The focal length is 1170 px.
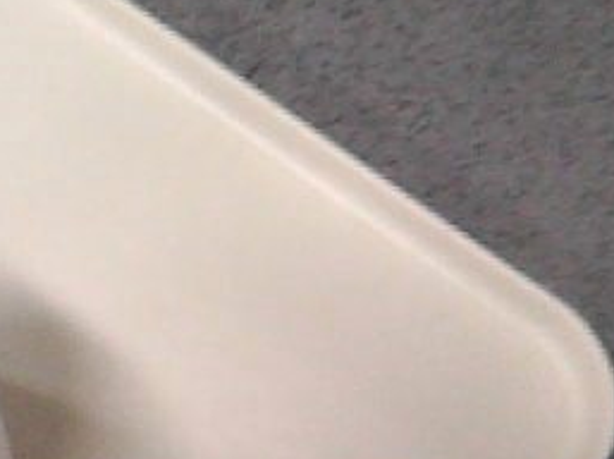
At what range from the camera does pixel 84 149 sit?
1.128ft

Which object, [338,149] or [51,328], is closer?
[51,328]

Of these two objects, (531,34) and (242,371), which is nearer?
(242,371)

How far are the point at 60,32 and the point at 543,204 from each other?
0.508 feet

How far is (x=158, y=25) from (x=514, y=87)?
0.111 metres

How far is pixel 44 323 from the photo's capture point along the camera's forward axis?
0.324 metres

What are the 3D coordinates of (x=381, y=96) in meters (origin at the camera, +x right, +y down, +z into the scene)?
(0.022, -0.040, 0.361)

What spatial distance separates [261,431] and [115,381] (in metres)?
0.043

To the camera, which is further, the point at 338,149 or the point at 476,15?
the point at 476,15

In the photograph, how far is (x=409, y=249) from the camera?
0.340 m

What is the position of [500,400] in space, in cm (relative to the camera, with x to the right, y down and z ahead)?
(5.3, 4.7, 32.8)

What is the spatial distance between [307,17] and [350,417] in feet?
0.417

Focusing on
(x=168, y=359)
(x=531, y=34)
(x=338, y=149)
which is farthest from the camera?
(x=531, y=34)

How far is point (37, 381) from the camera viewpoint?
318mm

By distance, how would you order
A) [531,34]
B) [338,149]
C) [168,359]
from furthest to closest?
[531,34] > [338,149] > [168,359]

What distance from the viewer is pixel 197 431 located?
318 mm

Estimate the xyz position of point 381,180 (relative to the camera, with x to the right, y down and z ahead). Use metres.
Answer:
(0.022, -0.014, 0.346)

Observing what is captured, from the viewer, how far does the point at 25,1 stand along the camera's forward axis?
361mm

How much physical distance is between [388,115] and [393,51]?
0.022 m

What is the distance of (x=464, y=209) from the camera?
0.350 metres

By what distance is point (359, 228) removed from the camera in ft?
1.119

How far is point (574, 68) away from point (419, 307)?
0.095 metres

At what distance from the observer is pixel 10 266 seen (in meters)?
0.329
